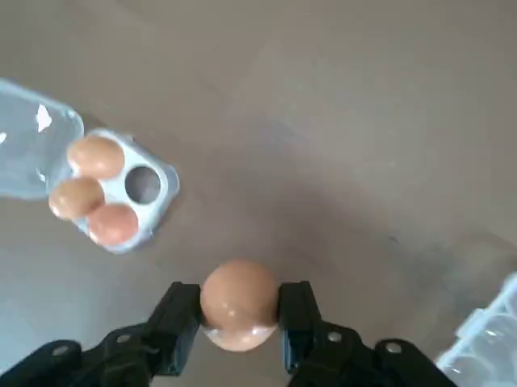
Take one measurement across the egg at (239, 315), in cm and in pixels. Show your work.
Physical size ≈ 3.7 cm
Endpoints: (239, 260), (239, 351)
Apparent size = 351 - 260 = 91 px
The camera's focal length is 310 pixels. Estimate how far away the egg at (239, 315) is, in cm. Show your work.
Depth = focal length × physical size / apparent size = 310 × 3.7 / 91 = 12.6 cm
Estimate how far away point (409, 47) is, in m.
0.278
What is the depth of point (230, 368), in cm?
34.7
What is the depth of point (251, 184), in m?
0.319
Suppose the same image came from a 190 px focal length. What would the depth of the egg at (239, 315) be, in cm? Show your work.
Depth = focal length × physical size / apparent size = 190 × 3.7 / 91 = 7.7 cm
